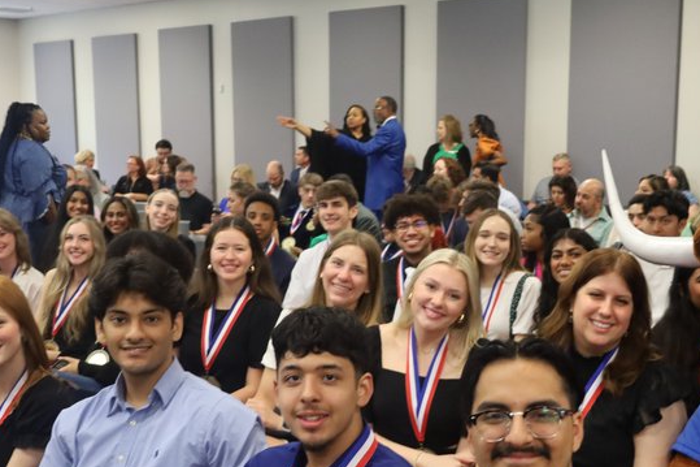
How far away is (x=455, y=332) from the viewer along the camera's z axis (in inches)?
124

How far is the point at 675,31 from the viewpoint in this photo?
937 centimetres

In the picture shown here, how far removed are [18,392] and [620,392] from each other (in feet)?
5.39

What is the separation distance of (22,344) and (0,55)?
16133 mm

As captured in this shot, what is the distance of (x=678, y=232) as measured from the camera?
14.8ft

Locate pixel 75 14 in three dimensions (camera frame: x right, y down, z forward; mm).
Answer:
(-4396, -3480, 16655)

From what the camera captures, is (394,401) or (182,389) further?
(394,401)

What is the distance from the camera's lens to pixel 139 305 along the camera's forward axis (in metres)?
2.47

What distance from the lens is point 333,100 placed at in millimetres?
12533

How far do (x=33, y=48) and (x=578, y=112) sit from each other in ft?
35.6

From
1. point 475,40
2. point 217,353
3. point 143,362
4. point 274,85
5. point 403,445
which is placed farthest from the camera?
point 274,85

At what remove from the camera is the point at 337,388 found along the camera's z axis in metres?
2.08

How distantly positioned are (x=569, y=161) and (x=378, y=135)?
2.23 m

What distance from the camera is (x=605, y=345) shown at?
2627 millimetres

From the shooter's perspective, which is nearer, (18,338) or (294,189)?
(18,338)

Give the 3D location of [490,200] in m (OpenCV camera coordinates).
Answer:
(0.80, -0.18, 5.67)

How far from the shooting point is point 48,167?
23.7ft

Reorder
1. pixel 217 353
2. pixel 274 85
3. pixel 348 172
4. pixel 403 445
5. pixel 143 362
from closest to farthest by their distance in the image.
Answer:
pixel 143 362 → pixel 403 445 → pixel 217 353 → pixel 348 172 → pixel 274 85

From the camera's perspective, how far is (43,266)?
22.8ft

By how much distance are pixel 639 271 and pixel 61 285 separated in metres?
3.05

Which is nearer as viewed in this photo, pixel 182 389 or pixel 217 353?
pixel 182 389

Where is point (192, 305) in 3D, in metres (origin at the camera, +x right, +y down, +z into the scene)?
(-0.64, 0.29, 4.07)

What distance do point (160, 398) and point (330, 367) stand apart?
545 mm
